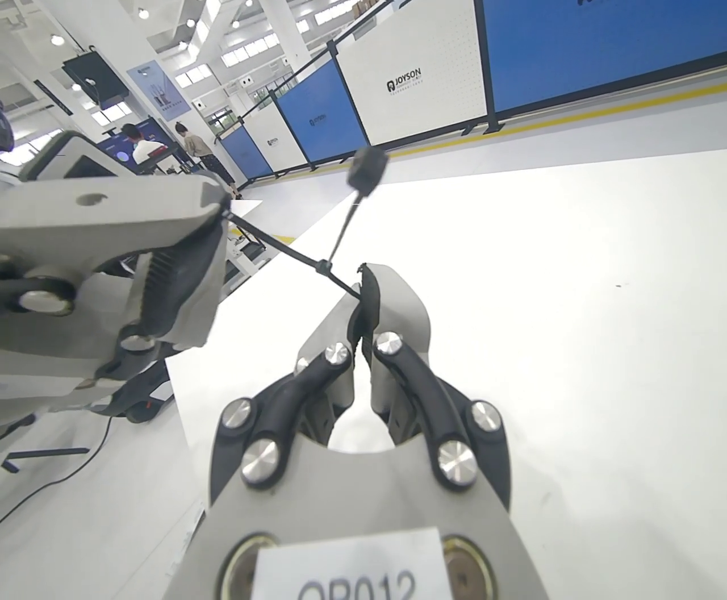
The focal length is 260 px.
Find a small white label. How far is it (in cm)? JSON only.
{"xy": [402, 565], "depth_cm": 4.2}
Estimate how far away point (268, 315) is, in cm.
41.4
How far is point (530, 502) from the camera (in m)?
0.15
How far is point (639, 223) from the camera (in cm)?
25.5
